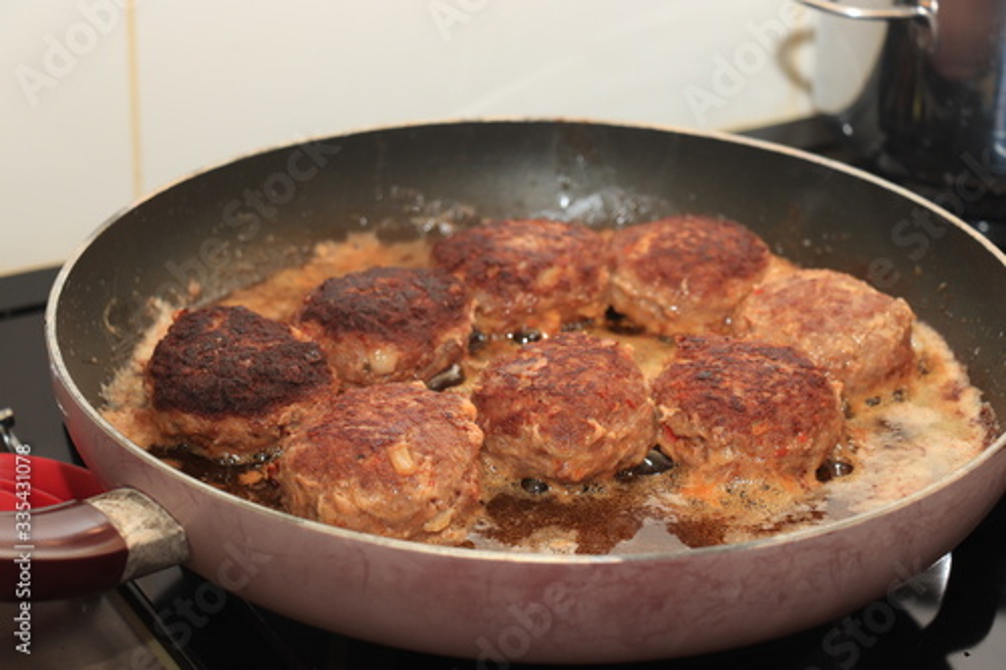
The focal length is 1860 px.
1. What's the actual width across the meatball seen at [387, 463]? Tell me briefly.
Maybe 62 millimetres.
